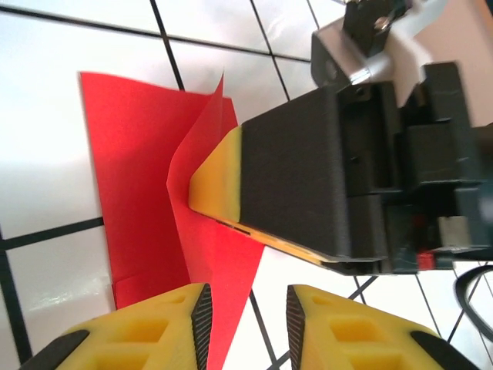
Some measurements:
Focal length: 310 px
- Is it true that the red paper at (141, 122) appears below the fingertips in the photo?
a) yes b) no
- b)
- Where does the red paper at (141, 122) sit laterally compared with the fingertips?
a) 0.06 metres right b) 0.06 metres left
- b)
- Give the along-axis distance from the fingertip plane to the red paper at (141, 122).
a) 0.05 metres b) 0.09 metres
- b)
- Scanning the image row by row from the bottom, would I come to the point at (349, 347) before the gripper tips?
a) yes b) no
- a)
